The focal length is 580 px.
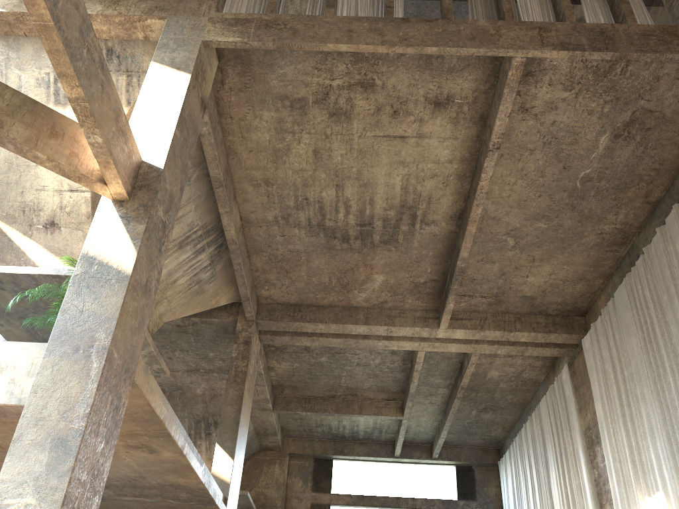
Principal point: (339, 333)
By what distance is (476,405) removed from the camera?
19.1 m

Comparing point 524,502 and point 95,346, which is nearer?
point 95,346

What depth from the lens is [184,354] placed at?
52.8ft

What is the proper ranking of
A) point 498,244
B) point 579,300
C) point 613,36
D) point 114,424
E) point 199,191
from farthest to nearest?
point 579,300
point 498,244
point 199,191
point 613,36
point 114,424

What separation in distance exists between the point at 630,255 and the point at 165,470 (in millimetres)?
10024

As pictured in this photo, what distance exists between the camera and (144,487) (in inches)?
382

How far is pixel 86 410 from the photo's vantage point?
5.20 m

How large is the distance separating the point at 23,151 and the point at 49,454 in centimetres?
319

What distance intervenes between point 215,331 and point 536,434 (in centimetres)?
976

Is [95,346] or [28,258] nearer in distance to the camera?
[95,346]

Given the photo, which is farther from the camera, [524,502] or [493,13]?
[524,502]

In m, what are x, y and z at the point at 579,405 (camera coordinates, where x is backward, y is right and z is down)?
(-14.56, 5.99, 1.82)

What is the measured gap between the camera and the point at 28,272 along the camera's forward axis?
8.67 m

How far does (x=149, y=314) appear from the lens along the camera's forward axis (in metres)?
6.56

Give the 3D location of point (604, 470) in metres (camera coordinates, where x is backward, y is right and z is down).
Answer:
(-12.95, 5.89, 3.05)

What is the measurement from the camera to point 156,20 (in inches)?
337

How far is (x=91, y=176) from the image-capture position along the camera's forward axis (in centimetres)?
631

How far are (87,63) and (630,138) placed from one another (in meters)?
8.58

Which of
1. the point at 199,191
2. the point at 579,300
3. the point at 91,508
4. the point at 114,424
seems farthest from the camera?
the point at 579,300

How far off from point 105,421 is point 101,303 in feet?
3.85

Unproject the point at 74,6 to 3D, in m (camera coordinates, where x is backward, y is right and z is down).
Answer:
(-5.15, -2.34, -2.89)

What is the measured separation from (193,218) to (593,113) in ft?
24.3

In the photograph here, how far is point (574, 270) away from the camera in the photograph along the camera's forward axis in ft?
42.5
